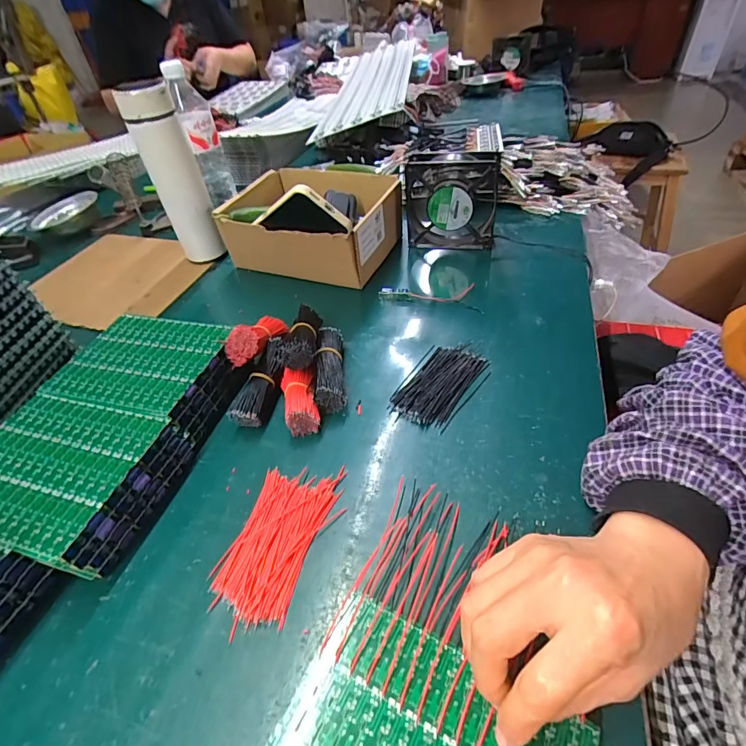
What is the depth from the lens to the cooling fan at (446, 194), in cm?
58.7
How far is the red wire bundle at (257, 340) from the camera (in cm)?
45.9
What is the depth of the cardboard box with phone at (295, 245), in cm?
59.6
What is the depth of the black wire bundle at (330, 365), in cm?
44.1
